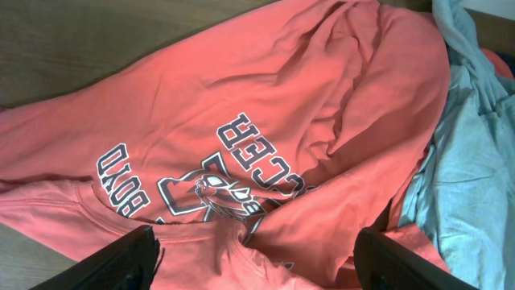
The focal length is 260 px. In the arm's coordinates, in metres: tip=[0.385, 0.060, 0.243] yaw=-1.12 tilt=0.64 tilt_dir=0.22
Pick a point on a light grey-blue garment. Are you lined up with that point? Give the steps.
Light grey-blue garment: pixel (459, 205)
Where the gripper would land if lowered vertically: (223, 208)
Error right in the picture ≈ 0.300 m
Error up in the picture ≈ 0.004 m
Picture right, in the arm's axes = (cos(yaw), sin(yaw)) = (cos(-1.12), sin(-1.12)) = (0.436, -0.900)
Picture up, in the arm's axes = (-sin(yaw), cos(yaw)) = (0.900, 0.436)
Move = error right × picture right + error up × picture up = 0.300 × (0.436, -0.900) + 0.004 × (0.900, 0.436) = (0.134, -0.268) m
Goal = tip + move = (0.385, 0.060) + (0.134, -0.268) = (0.519, -0.208) m
Length of the move = √(0.134² + (-0.268)²) = 0.300 m
Lined up (within 0.02 m)? 0.300 ≥ 0.02, so no
